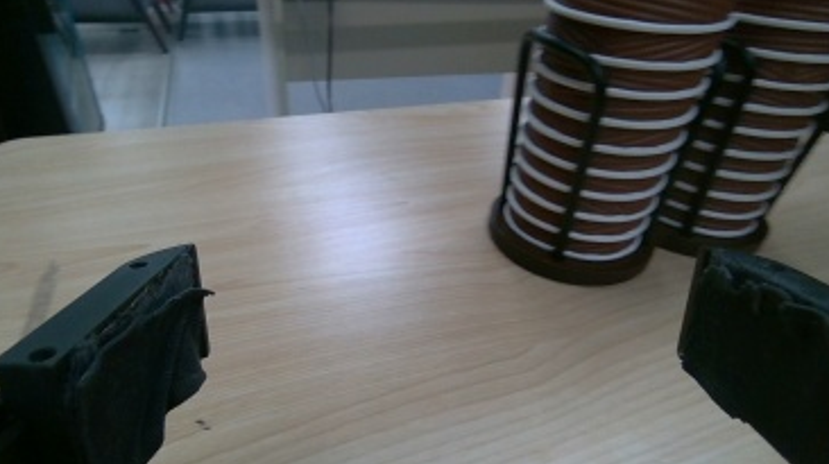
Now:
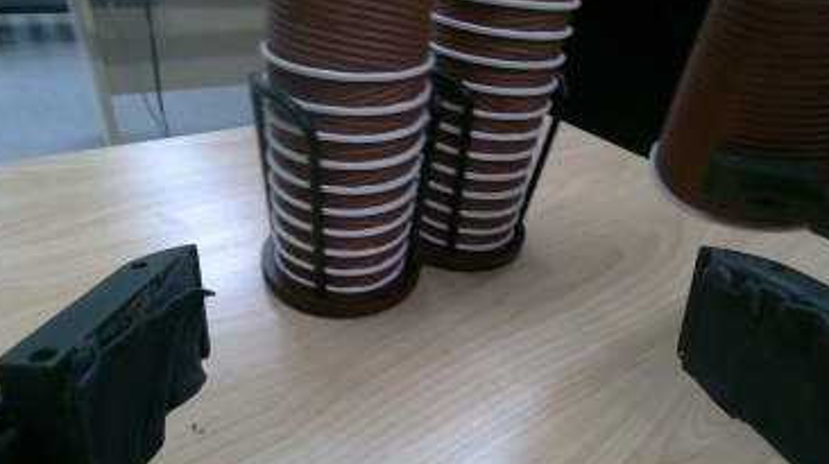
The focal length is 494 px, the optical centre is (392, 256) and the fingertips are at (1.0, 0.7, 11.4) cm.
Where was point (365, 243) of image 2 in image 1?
[616, 209]
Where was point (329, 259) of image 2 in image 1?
[575, 221]
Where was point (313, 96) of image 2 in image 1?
[608, 48]
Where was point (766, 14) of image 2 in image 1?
out of view
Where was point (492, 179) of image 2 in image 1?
[754, 158]
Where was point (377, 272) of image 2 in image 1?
[618, 242]
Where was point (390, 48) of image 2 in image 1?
out of view
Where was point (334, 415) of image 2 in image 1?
[582, 372]
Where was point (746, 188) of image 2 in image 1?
out of view
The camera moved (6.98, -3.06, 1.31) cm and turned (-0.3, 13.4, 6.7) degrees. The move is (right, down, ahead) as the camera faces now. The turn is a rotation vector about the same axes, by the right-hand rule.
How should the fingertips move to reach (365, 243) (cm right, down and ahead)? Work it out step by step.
In image 1: (616, 209)
Lens distortion: small
Without the rotation = (616, 209) rotated by (0.3, -13.4, -6.7) degrees = (482, 192)
Shift in x = 482 - 365 = 117 px
Pixels from centre = 482 - 392 = 90 px
Depth = (focal length * move right - pixels from centre * move ahead) / shift = (494 * 6.98 - 90 * 1.31) / 117 = (3448.12 - 117.9) / 117 = 3330.22 / 117 = 28.5 cm
Right of the camera = (x - centre x) * depth / focal length = (365 - 392) * 28.5 / 494 = -1.6 cm
Down from the camera = (y - centre y) * depth / focal length = (243 - 256) * 28.5 / 494 = -0.8 cm
From the fingertips = (right, down, depth) - fingertips = (-1.6, -0.8, 28.5) - (1.0, 0.7, 11.4) = (-2.6, -1.5, 17.1) cm
Would the fingertips close on that exact spot? no
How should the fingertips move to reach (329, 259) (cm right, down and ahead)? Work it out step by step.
In image 1: (575, 221)
Lens distortion: small
Without the rotation = (575, 221) rotated by (0.3, -13.4, -6.7) degrees = (447, 207)
Shift in x = 447 - 329 = 118 px
Pixels from centre = 447 - 392 = 55 px
Depth = (focal length * move right - pixels from centre * move ahead) / shift = (494 * 6.98 - 55 * 1.31) / 118 = (3448.12 - 72.05) / 118 = 3376.07 / 118 = 28.6 cm
Right of the camera = (x - centre x) * depth / focal length = (329 - 392) * 28.6 / 494 = -3.6 cm
Down from the camera = (y - centre y) * depth / focal length = (259 - 256) * 28.6 / 494 = 0.2 cm
From the fingertips = (right, down, depth) - fingertips = (-3.6, 0.2, 28.6) - (1.0, 0.7, 11.4) = (-4.6, -0.5, 17.2) cm
Would the fingertips close on that exact spot? no
